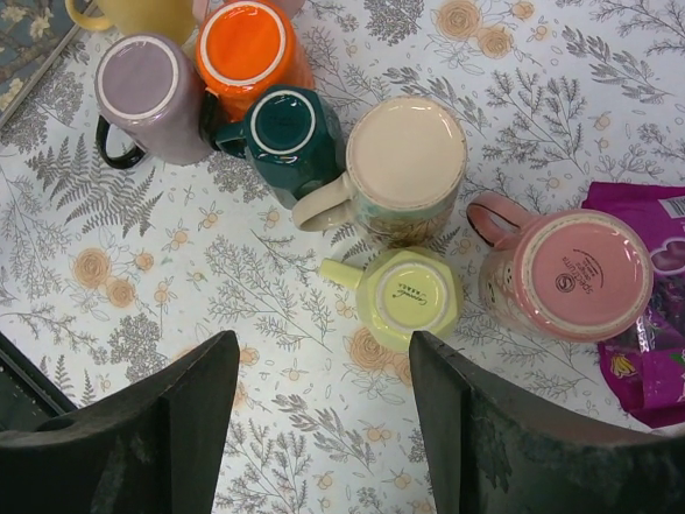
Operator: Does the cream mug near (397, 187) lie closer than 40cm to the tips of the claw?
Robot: Yes.
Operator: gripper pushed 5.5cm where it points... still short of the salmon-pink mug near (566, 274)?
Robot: Yes.
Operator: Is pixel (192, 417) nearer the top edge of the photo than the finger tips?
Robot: No.
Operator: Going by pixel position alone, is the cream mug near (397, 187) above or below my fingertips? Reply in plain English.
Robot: The cream mug near (397, 187) appears above the fingertips in the shot.
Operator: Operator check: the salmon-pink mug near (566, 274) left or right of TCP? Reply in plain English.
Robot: Right, no doubt.
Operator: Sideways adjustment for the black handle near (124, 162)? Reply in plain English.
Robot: From here, 19.2cm left.
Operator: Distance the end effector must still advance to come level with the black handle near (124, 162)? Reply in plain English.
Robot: It's 29.1cm.
